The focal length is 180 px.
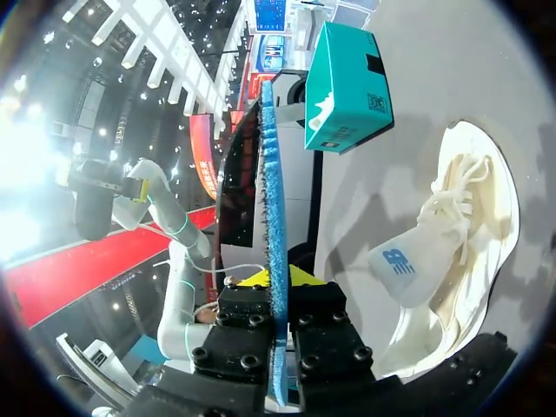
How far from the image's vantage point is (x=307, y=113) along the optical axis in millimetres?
638

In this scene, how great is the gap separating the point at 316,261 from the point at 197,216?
5.824 meters

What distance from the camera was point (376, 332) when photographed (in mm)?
292

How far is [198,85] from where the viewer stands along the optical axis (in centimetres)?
535.9

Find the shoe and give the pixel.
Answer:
(452, 261)

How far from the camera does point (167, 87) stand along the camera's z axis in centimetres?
432.1

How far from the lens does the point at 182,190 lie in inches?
222.82

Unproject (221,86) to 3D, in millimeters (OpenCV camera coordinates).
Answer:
(-2282, -4322, 5813)

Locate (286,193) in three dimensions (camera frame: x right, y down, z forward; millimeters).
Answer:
(61, -91, 2585)

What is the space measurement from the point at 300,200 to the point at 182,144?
196.79 inches

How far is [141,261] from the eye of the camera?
3.932 metres

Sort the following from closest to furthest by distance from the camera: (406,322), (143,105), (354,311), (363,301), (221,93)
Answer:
1. (406,322)
2. (363,301)
3. (354,311)
4. (143,105)
5. (221,93)

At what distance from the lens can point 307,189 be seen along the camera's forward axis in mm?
2588

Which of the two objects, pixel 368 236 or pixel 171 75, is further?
pixel 171 75

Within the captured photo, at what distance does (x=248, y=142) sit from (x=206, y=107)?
15.462ft

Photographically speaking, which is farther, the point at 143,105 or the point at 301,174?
the point at 143,105

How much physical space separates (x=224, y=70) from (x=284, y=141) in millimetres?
5731

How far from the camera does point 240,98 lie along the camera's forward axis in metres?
5.871
